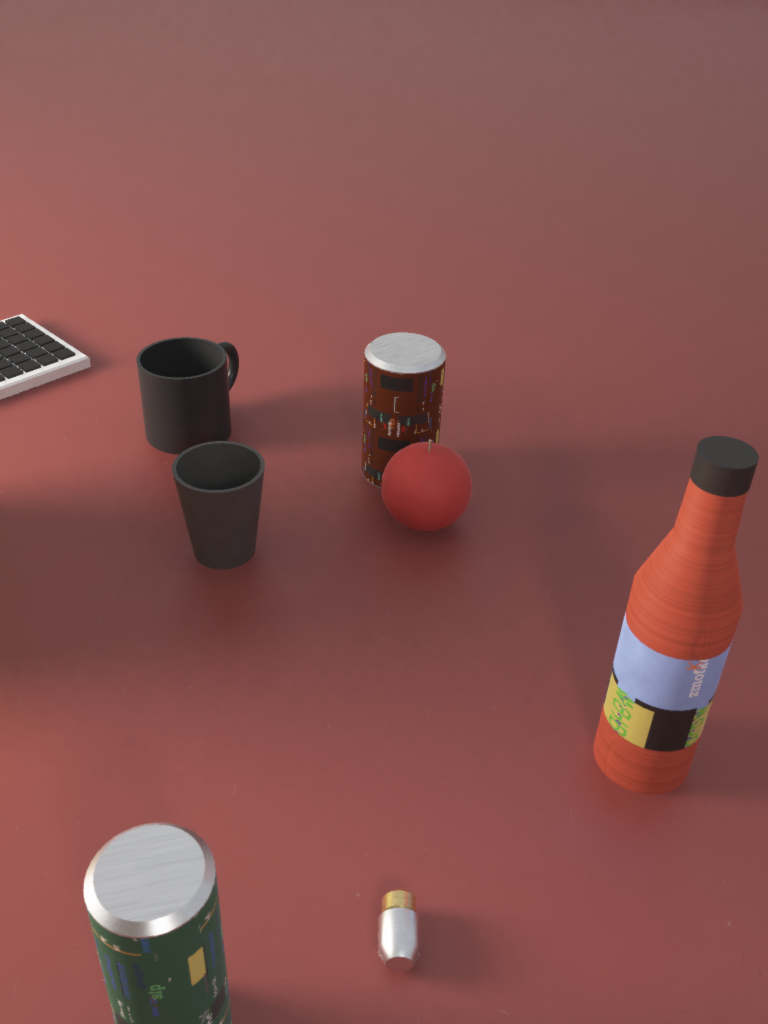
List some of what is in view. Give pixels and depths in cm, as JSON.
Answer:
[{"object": "cup", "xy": [220, 512], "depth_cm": 73.1}, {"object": "can", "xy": [399, 398], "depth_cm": 80.4}]

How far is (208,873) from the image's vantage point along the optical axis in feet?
1.357

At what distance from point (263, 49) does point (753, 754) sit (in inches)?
77.25

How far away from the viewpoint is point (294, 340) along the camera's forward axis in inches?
42.61

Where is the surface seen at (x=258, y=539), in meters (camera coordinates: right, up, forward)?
(-0.100, -0.022, 0.805)

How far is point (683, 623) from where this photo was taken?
1.756 feet

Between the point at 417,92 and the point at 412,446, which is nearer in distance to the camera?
the point at 412,446

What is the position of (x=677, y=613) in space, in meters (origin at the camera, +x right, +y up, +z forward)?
(0.156, -0.054, 0.535)

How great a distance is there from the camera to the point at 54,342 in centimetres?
102.3

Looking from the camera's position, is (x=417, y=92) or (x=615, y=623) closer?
(x=615, y=623)

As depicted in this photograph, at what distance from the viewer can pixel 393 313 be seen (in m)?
1.144

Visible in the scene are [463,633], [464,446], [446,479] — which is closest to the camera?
[463,633]

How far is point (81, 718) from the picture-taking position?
64.9cm

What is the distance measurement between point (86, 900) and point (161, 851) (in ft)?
0.112

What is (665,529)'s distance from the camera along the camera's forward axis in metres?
0.835

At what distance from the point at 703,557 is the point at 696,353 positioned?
62.6 centimetres

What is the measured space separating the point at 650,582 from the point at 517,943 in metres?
0.205

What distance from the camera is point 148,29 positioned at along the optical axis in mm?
2274
